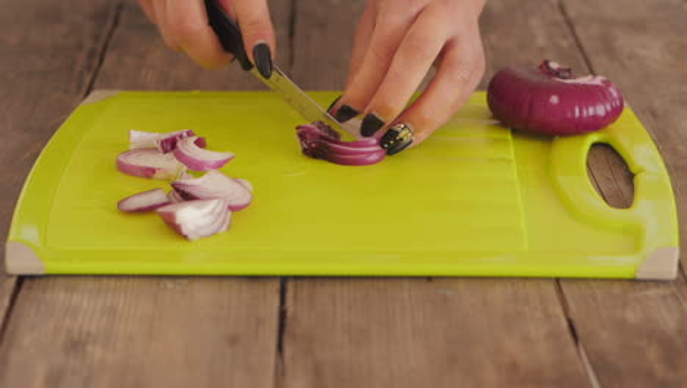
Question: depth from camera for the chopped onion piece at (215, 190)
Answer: 79.3 cm

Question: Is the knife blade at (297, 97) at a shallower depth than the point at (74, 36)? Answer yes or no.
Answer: Yes

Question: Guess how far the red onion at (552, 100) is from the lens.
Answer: 85.3 cm

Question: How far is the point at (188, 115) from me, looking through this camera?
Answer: 90.4 cm

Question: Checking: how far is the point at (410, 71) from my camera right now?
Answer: 81.8 cm

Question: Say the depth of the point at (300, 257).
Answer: 75.5 cm

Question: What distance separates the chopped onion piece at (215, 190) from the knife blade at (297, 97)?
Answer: 9.6 cm

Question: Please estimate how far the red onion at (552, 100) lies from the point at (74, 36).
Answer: 36.6 cm

